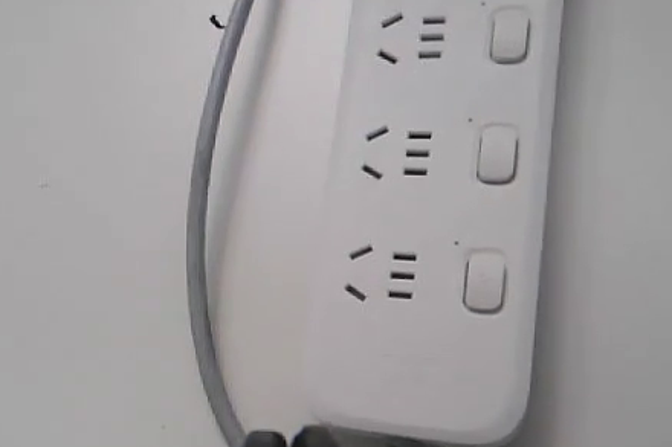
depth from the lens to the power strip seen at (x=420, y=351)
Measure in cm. ~23 cm
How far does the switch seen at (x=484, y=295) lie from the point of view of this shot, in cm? ~23 cm
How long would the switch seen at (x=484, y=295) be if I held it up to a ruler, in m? ~0.02 m
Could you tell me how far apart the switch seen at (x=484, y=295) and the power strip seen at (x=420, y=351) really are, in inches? ~1 in
